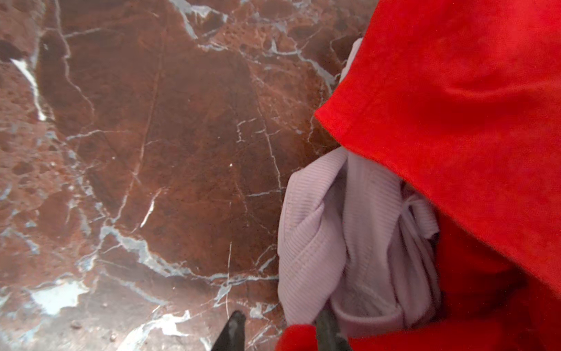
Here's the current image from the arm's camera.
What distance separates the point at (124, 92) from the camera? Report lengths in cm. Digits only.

11.8

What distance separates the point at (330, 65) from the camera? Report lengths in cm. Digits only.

15.1

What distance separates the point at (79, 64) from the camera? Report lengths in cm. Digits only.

11.3

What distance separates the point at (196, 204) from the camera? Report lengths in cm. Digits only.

12.5

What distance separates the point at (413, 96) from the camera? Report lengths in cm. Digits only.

9.0

